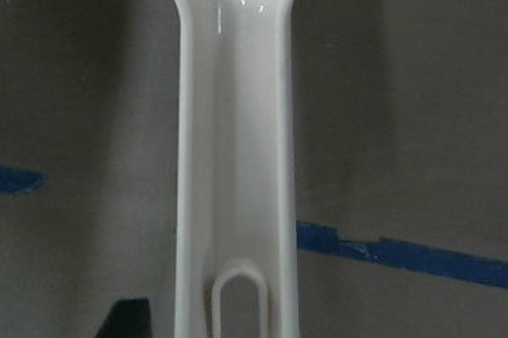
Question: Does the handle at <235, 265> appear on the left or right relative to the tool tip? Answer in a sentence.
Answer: To reach the handle at <235, 265>, the hand has to go left.

